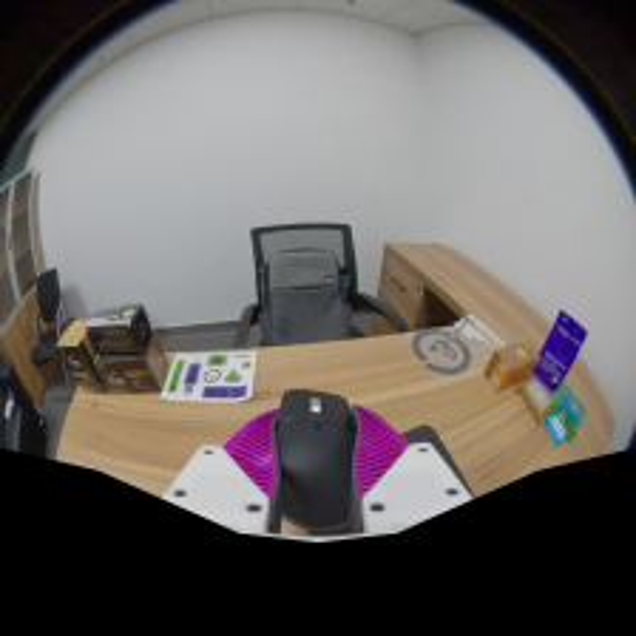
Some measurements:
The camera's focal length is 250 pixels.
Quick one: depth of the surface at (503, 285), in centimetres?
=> 93.9 centimetres.
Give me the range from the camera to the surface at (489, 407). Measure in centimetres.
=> Roughly 40.6 centimetres.
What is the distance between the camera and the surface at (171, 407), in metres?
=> About 0.393 metres from the camera.
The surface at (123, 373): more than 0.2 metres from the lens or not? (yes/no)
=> yes
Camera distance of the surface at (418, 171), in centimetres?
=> Roughly 139.1 centimetres from the viewpoint.
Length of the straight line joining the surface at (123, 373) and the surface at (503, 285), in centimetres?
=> I get 142.4 centimetres.
